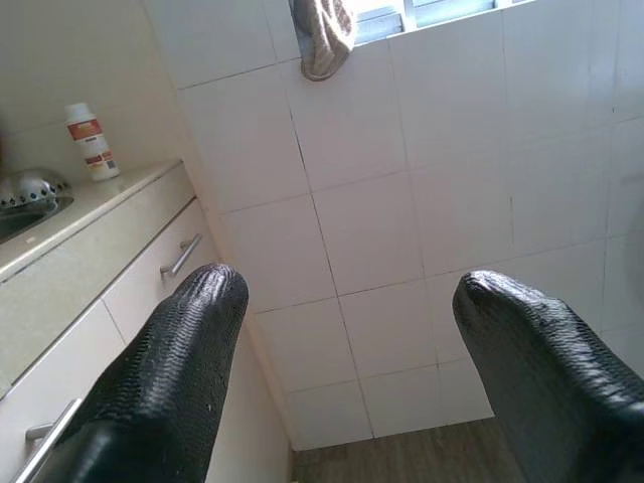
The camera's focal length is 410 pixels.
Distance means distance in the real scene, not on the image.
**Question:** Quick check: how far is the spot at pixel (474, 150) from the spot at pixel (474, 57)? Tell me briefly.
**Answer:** Close to 0.166 m.

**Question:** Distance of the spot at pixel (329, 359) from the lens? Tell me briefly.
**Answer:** It's about 0.965 m away.

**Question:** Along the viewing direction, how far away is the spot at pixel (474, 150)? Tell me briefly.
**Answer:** Maybe 0.787 m.

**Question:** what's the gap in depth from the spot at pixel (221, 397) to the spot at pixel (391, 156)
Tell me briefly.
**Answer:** That's about 0.708 m.

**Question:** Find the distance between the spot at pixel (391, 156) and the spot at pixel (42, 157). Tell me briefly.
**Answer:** 0.677 m or so.

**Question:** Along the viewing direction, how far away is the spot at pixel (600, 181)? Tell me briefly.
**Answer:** It's roughly 0.818 m from the lens.

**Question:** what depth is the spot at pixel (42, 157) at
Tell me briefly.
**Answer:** Close to 0.779 m.

